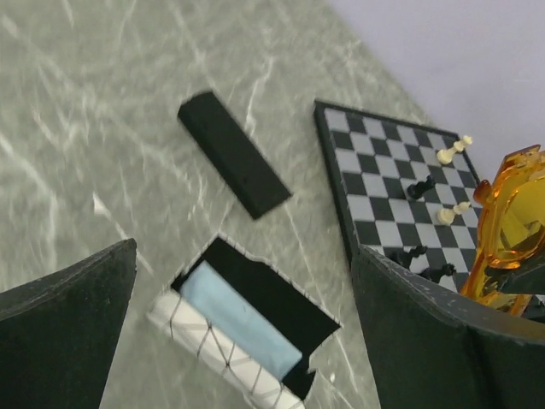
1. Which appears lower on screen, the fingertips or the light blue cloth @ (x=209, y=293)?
the light blue cloth @ (x=209, y=293)
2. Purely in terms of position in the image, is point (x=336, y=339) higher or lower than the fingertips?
lower
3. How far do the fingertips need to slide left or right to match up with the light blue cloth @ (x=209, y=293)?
left: 4.2 centimetres
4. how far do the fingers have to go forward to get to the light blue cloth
about 7.9 centimetres
